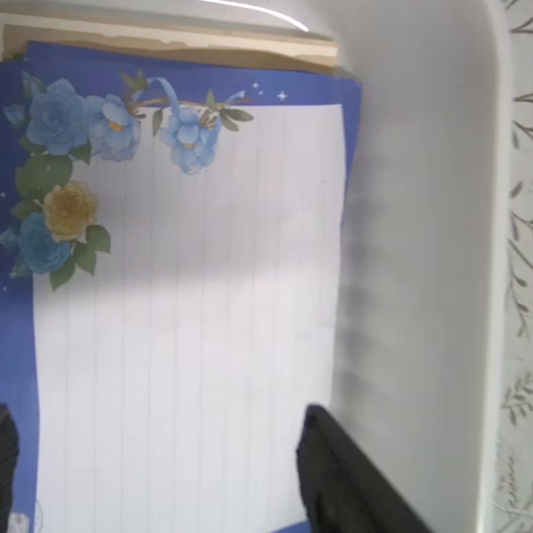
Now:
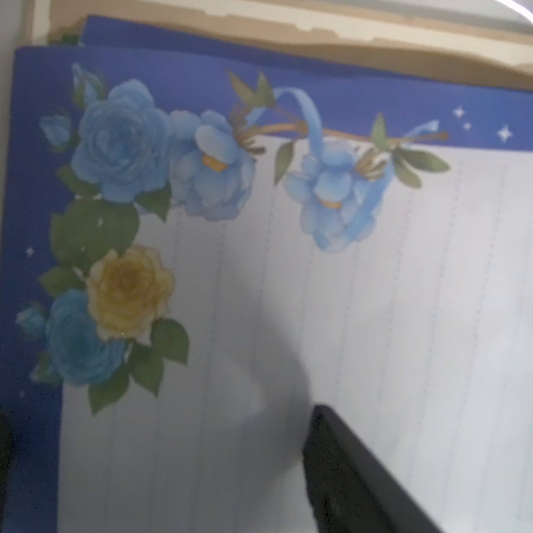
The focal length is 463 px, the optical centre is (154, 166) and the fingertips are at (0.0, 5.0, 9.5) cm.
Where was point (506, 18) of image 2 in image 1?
[287, 28]
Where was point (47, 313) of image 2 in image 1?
[17, 231]
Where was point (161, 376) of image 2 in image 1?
[95, 262]
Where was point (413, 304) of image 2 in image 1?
[242, 202]
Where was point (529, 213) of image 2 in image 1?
[302, 142]
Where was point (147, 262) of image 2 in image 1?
[80, 191]
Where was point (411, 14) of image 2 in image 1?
[229, 29]
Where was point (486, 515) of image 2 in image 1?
[300, 327]
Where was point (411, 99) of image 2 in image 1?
[230, 79]
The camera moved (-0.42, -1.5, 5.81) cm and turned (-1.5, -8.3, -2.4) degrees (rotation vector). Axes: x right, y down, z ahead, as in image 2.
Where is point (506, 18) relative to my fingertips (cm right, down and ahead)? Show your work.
Same point in image 1: (287, 28)
Lens distortion: small
Corrected for the turn = (287, 28) rotated by (1.5, 8.3, 2.4) degrees = (371, 14)
Parallax in x = 371 - 506 = -135 px
Pixels from centre = 371 - 154 = 217 px
Depth = (focal length * move right - pixels from centre * move ahead) / parallax = (463 * (-0.42) - 217 * 5.81) / (-135) = (-194.46 - 1260.77) / (-135) = -1455.23 / (-135) = 10.8 cm
Right of the camera: about 8.3 cm
Down from the camera: about -3.2 cm
From the fingertips = (right, down, depth) - fingertips = (8.3, -3.2, 10.8) - (0.0, 5.0, 9.5) = (8.3, -8.2, 1.3) cm
Between the fingers? no
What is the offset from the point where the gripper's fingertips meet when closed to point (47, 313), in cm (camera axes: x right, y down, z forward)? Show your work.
Same point in image 1: (17, 231)
Lens distortion: small
Corrected for the turn = (17, 231) rotated by (1.5, 8.3, 2.4) degrees = (85, 213)
Parallax in y = 213 - 313 = -100 px
Pixels from centre = 213 - 166 = 47 px
Depth = (focal length * move down - pixels from centre * move ahead) / parallax = (463 * (-1.5) - 47 * 5.81) / (-100) = (-694.5 - 273.07) / (-100) = -967.57 / (-100) = 9.7 cm
Right of the camera: about -2.2 cm
Down from the camera: about 2.9 cm
From the fingertips = (right, down, depth) - fingertips = (-2.2, 2.9, 9.7) - (0.0, 5.0, 9.5) = (-2.2, -2.1, 0.2) cm
Between the fingers? no
